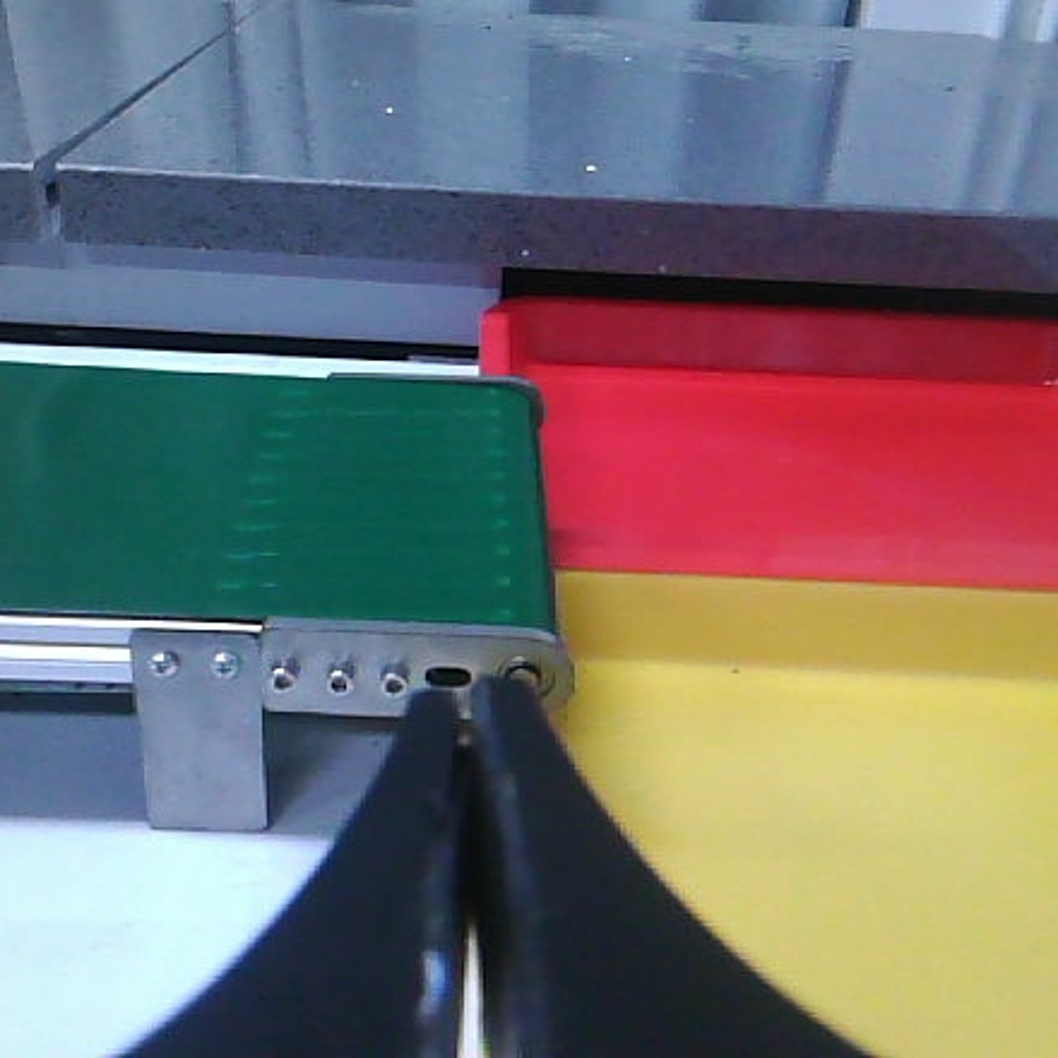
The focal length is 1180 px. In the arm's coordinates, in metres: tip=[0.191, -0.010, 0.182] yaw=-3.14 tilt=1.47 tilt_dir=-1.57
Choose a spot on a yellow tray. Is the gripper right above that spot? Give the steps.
Yellow tray: pixel (948, 806)
Where the gripper would land: below the picture
Error right in the picture: about 0.138 m
Error up in the picture: about 0.179 m
Picture right, in the arm's axes = (cos(yaw), sin(yaw)) = (cos(-3.14), sin(-3.14)) = (-1.000, -0.002)
Picture up, in the arm's axes = (-sin(yaw), cos(yaw)) = (0.002, -1.000)
Move = error right * picture right + error up * picture up = 0.138 * (-1.000, -0.002) + 0.179 * (0.002, -1.000) = (-0.138, -0.179) m
Goal = tip + move = (0.191, -0.010) + (-0.138, -0.179) = (0.053, -0.189) m
Length of the move = sqrt((-0.138)^2 + (-0.179)^2) = 0.226 m
Lined up (within 0.02 m)? 0.226 >= 0.02, so no
